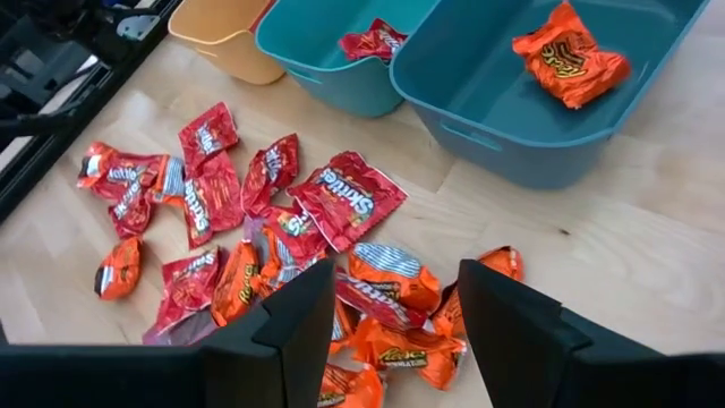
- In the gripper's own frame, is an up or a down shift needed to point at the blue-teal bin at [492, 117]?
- up
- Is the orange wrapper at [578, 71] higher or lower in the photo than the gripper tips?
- higher
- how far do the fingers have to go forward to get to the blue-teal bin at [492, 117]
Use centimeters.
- 20.0 cm
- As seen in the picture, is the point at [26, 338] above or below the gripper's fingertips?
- below
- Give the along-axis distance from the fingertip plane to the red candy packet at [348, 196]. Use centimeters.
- 18.3 cm
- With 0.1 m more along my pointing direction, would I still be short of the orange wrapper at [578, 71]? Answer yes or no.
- yes
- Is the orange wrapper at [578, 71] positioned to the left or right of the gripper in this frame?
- right
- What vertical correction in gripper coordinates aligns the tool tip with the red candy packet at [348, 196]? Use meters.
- 0.041 m down
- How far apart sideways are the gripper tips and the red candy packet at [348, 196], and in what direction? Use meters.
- 0.024 m left
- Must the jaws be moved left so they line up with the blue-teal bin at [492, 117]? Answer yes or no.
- no
